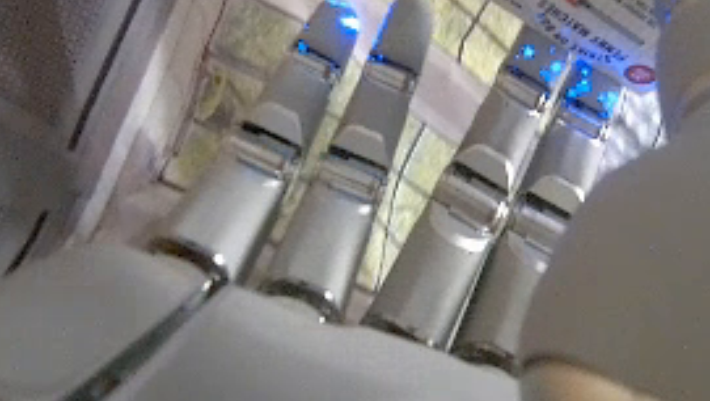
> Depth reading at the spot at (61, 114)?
19.8 inches
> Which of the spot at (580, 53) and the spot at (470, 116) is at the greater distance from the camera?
The spot at (470, 116)
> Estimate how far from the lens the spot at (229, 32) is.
19.6 inches
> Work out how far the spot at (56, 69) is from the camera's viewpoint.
19.7 inches
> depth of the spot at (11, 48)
20.1 inches
